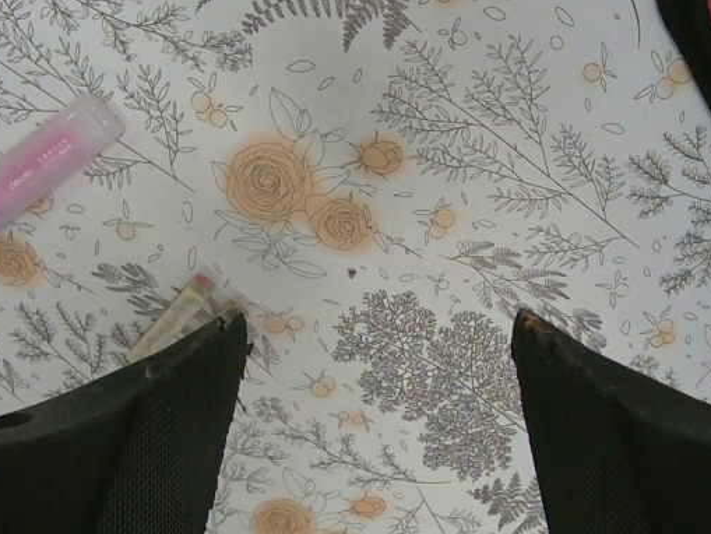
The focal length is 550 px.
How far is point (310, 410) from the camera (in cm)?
31.7
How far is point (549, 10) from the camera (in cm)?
24.6
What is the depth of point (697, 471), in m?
0.062
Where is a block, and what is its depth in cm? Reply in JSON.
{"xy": [187, 309], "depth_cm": 27.0}
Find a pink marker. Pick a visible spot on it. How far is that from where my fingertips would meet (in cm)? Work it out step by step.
Where the fingertips would meet: pixel (378, 320), depth ≈ 14.9 cm
Pink marker: pixel (20, 181), depth ≈ 24.9 cm
Ahead = object depth − fingertip depth = 24.9 − 14.9 = 10.0 cm
Right of the fingertips ≈ -16.5 cm
Down from the fingertips ≈ -5.0 cm
Total distance = √(ahead² + right² + down²) = √(10.0² + (-16.5)² + (-5.0)²) = 19.9 cm
